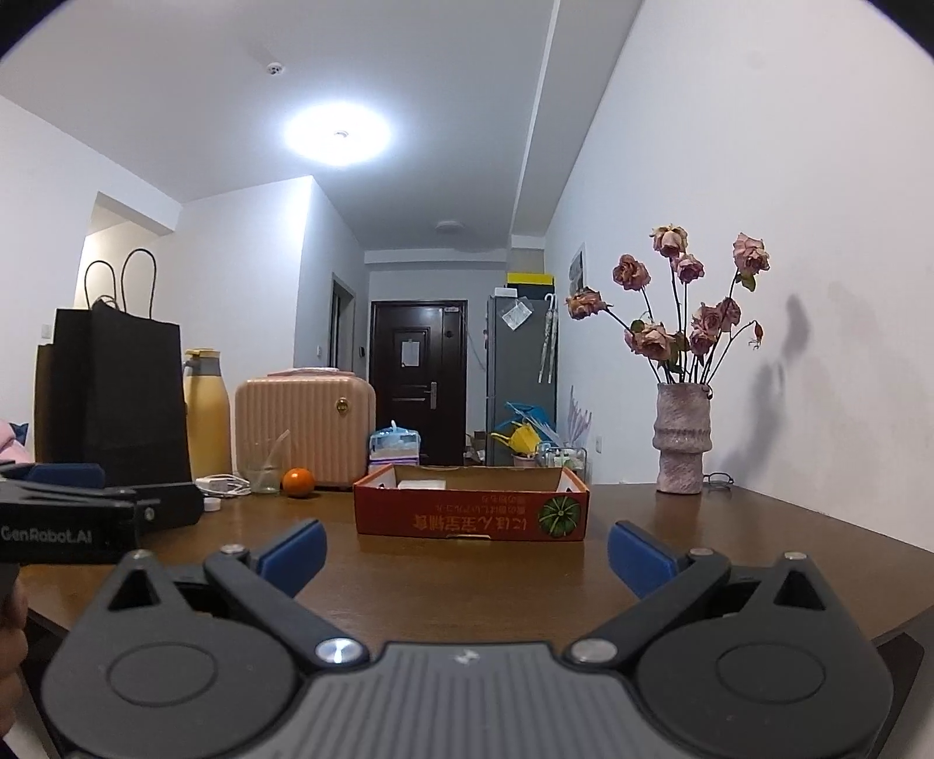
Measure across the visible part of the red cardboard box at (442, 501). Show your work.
Actual size: about 32.2 cm
Edges: (354, 500), (588, 505)
Apparent size = sqrt((588 - 354)^2 + (505 - 500)^2) = 234 px
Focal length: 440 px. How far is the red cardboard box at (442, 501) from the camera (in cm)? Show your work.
Depth = focal length * actual size / apparent size = 440 * 32.2 / 234 = 60.5 cm
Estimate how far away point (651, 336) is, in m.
0.726
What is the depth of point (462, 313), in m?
5.050
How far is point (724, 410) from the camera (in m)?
1.006
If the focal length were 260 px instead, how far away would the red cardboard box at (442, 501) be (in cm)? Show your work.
Depth = focal length * actual size / apparent size = 260 * 32.2 / 234 = 35.8 cm
